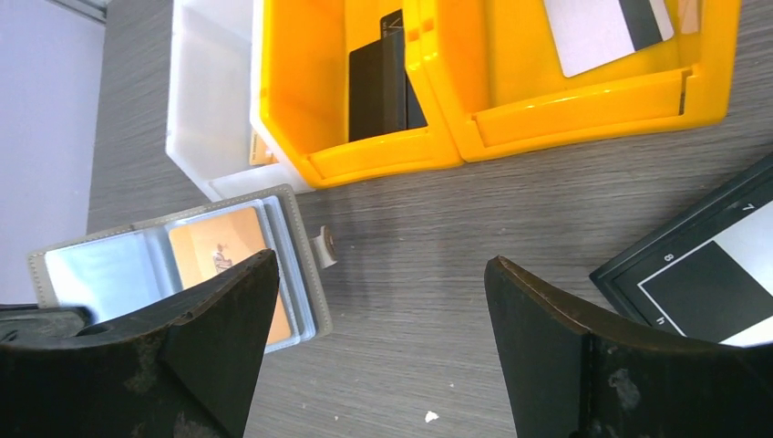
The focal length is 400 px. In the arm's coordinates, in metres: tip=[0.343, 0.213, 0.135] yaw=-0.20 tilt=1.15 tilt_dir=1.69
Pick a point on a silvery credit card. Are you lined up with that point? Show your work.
Silvery credit card: pixel (604, 29)
Spot straight below the gripper: (493, 274)
Offset right in the image ≈ 0.074 m
Offset up in the image ≈ 0.133 m
Image right, in the arm's axes = (cos(yaw), sin(yaw)) = (cos(-0.20), sin(-0.20)) = (0.980, -0.199)
Image up, in the arm's axes = (-sin(yaw), cos(yaw)) = (0.199, 0.980)
Move = offset right * image right + offset up * image up = 0.074 * (0.980, -0.199) + 0.133 * (0.199, 0.980) = (0.099, 0.116) m
Target = tip + move = (0.343, 0.213) + (0.099, 0.116) = (0.442, 0.329) m
Length of the move = sqrt(0.099^2 + 0.116^2) = 0.153 m
Lined up (within 0.02 m)? 0.153 >= 0.02, so no
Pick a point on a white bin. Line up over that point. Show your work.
White bin: pixel (213, 87)
Spot straight below the gripper: (493, 274)
Offset right in the image ≈ -0.232 m
Offset up in the image ≈ 0.169 m
Image right, in the arm's axes = (cos(yaw), sin(yaw)) = (cos(-0.20), sin(-0.20)) = (0.980, -0.199)
Image up, in the arm's axes = (-sin(yaw), cos(yaw)) = (0.199, 0.980)
Move = offset right * image right + offset up * image up = -0.232 * (0.980, -0.199) + 0.169 * (0.199, 0.980) = (-0.194, 0.212) m
Target = tip + move = (0.343, 0.213) + (-0.194, 0.212) = (0.149, 0.425) m
Length of the move = sqrt((-0.194)^2 + 0.212^2) = 0.287 m
Lined up to begin with (within 0.02 m)? 0.287 >= 0.02, so no
